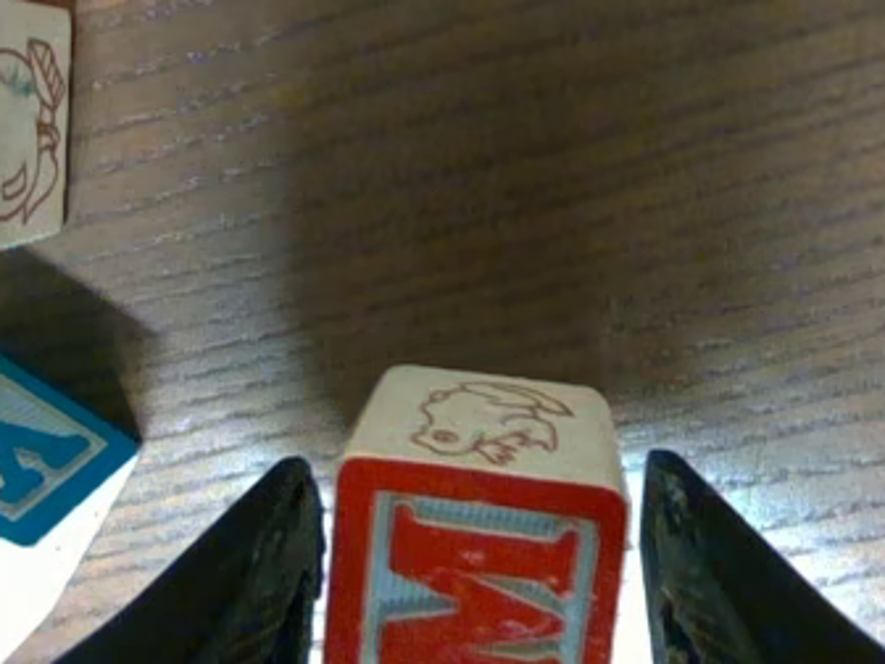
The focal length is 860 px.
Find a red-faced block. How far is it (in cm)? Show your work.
Pixel: (480, 483)
Opposite edges: (336, 527), (622, 550)
Span in the image = √((622 − 336)² + (550 − 527)²) = 287 px
True span ≈ 2.8 cm
Distance from the camera = focal length × true span / span in the image = 860 × 2.8 / 287 = 8.4 cm
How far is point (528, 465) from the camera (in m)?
0.085
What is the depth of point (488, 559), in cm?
8.2
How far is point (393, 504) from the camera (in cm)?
8.3
